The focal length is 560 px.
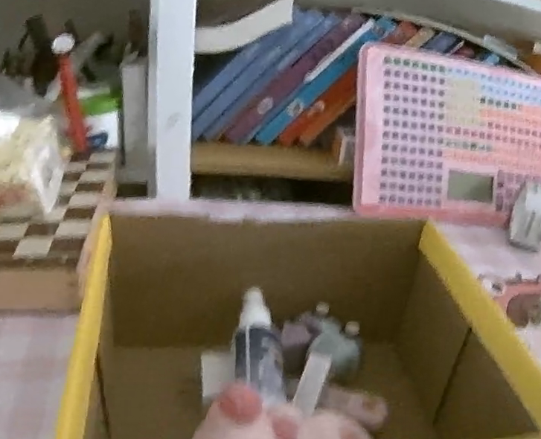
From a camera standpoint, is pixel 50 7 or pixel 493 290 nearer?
pixel 493 290

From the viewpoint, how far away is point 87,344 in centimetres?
25.4

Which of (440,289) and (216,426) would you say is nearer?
(216,426)

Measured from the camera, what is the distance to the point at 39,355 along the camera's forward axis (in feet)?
1.29

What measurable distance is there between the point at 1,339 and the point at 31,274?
0.06 metres

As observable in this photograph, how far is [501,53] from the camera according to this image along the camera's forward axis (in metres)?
0.70

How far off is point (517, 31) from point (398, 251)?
2.086 ft

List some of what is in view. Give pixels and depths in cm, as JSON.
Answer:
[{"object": "box", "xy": [463, 290], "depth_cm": 34.0}]

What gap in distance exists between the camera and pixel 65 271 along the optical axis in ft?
1.40

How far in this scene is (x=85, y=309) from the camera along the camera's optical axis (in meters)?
0.27

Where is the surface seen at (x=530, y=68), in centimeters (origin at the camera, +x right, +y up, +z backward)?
(37.3, 23.8, -73.5)

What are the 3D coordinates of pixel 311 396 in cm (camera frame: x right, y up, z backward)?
(2.5, -10.8, -32.7)

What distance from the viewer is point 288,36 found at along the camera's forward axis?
2.225 ft

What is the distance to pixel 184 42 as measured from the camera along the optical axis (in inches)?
22.82

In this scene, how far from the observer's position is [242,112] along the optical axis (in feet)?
2.33

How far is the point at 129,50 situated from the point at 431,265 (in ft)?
1.86

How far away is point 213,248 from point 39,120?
251 mm
